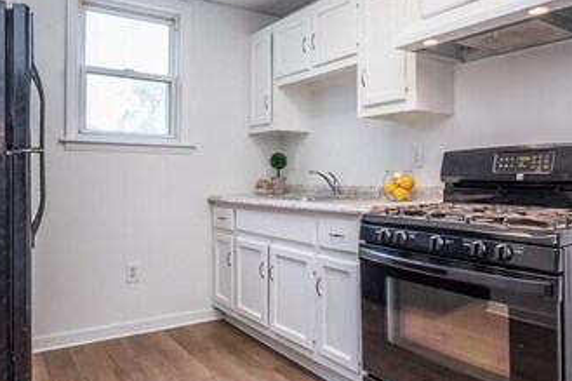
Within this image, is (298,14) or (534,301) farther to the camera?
(298,14)

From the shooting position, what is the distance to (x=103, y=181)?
302cm

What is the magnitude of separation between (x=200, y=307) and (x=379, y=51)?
2.17 meters

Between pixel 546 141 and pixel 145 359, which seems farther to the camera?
pixel 145 359

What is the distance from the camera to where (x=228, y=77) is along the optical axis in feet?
11.8

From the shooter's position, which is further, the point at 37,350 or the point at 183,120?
the point at 183,120

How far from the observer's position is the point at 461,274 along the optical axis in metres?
1.64

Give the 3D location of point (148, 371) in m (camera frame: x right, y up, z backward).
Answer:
(-0.78, -1.01, -2.52)

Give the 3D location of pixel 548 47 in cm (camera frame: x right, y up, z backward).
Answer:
(113, 62, -215)

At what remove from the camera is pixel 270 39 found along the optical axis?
3413mm

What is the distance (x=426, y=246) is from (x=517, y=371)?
48cm

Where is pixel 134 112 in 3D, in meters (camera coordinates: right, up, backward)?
(-1.09, 0.56, -3.22)

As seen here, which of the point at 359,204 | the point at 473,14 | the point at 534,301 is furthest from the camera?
the point at 359,204

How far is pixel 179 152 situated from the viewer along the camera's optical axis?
3353mm

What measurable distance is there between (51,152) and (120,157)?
0.45 m

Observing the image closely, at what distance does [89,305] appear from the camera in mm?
2954

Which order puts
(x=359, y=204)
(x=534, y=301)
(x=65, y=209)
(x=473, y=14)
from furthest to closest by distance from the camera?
(x=65, y=209)
(x=359, y=204)
(x=473, y=14)
(x=534, y=301)

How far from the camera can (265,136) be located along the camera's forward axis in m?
3.77

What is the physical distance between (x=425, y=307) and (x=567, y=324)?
1.55 feet

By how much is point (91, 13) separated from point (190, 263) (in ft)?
6.16

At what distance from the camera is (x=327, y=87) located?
11.1 feet

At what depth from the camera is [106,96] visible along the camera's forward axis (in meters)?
3.10

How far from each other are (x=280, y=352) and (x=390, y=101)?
1.58 metres
